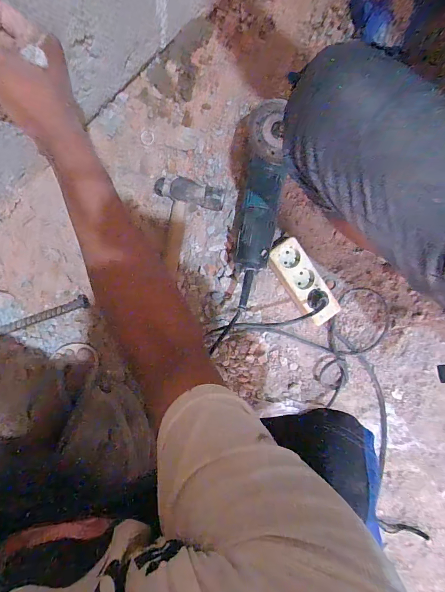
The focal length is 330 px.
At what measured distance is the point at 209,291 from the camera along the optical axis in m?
0.619

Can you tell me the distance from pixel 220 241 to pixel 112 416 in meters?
0.370

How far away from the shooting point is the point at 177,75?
569 millimetres

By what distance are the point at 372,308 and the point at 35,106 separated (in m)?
0.576

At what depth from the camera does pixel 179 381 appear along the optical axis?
0.614 meters

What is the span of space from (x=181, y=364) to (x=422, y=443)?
18.48 inches

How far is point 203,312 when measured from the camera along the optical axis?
0.621m

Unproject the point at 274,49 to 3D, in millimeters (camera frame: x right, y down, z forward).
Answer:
(94, -445, 592)

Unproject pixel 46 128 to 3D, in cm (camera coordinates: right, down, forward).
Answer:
(-15.4, -14.7, 28.8)

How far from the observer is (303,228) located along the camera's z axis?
60.6cm

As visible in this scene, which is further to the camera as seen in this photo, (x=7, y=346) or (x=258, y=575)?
(x=7, y=346)

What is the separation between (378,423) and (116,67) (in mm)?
750

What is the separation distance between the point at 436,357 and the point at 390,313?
131mm

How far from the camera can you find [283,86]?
587 millimetres

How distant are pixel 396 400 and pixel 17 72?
0.713m

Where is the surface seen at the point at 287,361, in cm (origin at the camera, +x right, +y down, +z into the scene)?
(12.5, 12.4, 62.7)

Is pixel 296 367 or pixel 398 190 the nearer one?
pixel 398 190

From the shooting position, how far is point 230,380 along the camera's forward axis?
63.2 centimetres

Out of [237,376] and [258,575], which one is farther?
[237,376]

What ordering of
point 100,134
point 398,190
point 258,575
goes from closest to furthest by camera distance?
point 258,575 < point 398,190 < point 100,134

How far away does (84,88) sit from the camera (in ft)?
1.589

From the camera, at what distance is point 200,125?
584 mm

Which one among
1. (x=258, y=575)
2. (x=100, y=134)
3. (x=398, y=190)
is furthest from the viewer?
(x=100, y=134)
